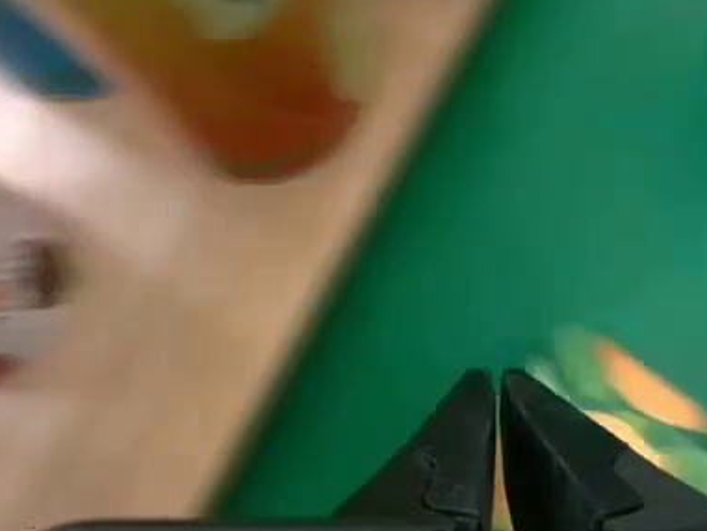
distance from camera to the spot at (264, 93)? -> About 143 mm.
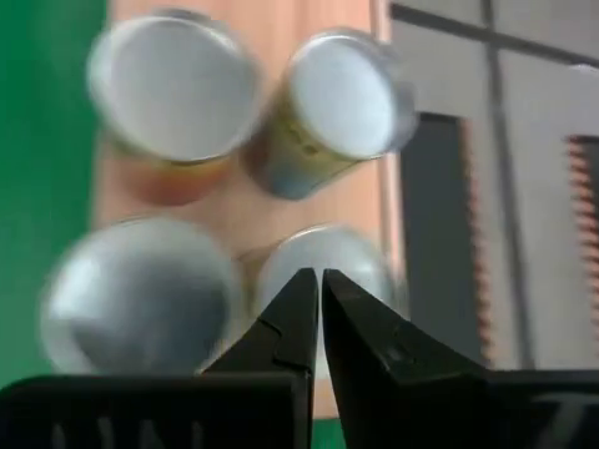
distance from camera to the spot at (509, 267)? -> About 1467 mm.
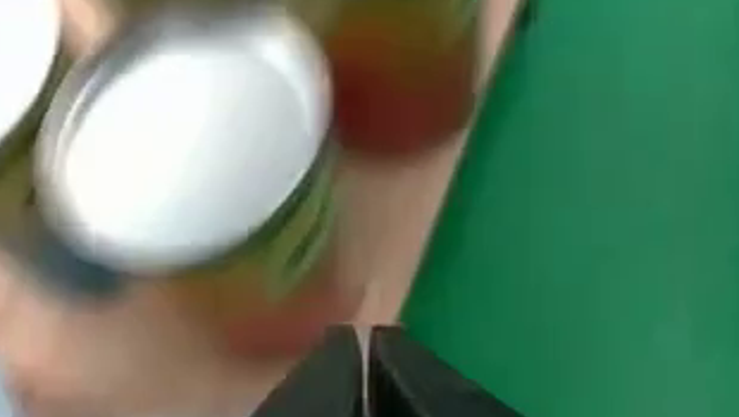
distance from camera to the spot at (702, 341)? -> About 277 mm.
